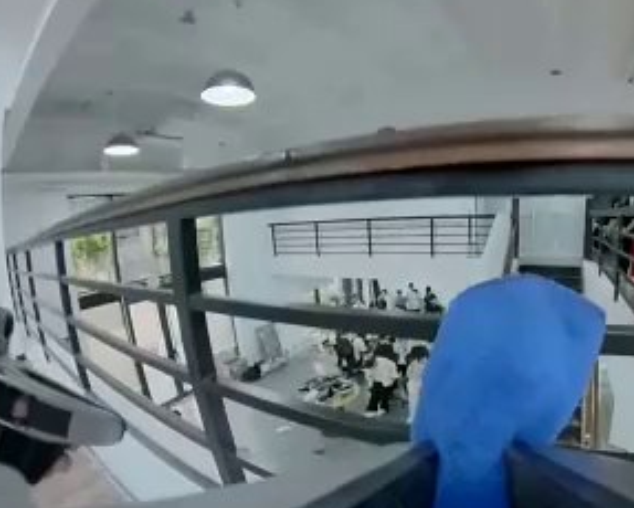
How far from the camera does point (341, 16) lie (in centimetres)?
412.5

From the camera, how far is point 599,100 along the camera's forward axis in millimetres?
4057

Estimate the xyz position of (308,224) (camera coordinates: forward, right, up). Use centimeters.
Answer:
(877.7, -22.8, 74.2)

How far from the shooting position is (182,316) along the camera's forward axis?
76.7cm

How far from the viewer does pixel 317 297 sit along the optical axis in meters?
11.04

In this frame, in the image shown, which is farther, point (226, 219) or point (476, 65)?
point (226, 219)

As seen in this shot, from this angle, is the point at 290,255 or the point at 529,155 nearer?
the point at 529,155

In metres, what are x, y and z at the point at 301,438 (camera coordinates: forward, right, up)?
(5.707, -0.462, -3.199)

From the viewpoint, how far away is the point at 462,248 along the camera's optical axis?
6.37 meters

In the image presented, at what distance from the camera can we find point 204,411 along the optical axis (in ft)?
2.54

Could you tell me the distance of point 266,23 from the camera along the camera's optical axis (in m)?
4.26

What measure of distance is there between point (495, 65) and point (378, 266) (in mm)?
4761

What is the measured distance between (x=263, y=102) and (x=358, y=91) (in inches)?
75.22

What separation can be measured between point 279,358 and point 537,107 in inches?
338.44

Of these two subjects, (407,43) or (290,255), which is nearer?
(407,43)

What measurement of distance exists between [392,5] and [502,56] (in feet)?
6.99

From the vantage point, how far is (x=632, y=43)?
2879mm
